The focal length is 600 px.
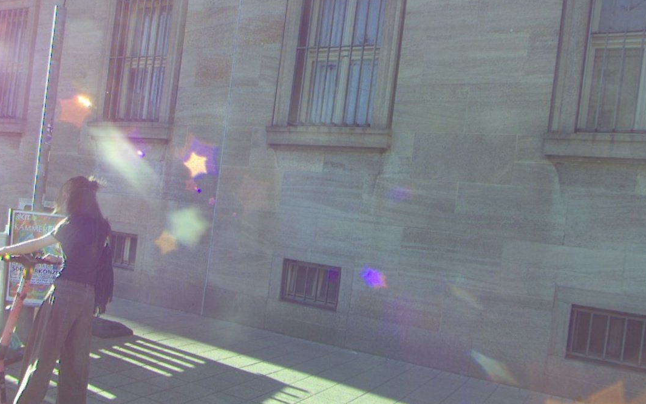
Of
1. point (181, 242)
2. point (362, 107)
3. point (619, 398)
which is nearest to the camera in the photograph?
point (619, 398)

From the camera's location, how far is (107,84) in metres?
9.27

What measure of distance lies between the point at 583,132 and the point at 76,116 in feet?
24.4

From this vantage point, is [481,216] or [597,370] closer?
[597,370]

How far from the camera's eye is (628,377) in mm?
6043

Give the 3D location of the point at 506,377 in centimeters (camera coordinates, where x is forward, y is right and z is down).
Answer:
(646, 190, 178)

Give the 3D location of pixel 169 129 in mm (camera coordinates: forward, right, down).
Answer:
(8645, -2269, -1024)

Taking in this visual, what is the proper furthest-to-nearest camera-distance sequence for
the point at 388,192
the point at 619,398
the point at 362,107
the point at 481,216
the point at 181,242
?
the point at 181,242 > the point at 362,107 > the point at 388,192 > the point at 481,216 > the point at 619,398

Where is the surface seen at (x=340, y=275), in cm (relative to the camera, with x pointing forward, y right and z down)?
(749, 21, 88)

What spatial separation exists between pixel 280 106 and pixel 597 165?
3.74m

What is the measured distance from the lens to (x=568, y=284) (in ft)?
20.9

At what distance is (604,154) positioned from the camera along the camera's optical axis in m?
6.26

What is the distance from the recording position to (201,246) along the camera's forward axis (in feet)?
27.2

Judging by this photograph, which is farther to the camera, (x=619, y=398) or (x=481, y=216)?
(x=481, y=216)

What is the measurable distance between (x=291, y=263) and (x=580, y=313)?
3.36 metres

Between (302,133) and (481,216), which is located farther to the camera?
(302,133)

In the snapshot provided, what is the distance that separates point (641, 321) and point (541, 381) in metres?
1.08

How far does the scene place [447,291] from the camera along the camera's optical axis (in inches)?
269

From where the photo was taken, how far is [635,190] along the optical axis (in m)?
6.21

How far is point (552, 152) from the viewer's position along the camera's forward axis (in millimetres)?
6468

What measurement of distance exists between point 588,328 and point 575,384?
0.57 meters

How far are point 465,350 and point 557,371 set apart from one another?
2.99 feet

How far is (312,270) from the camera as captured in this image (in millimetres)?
7830
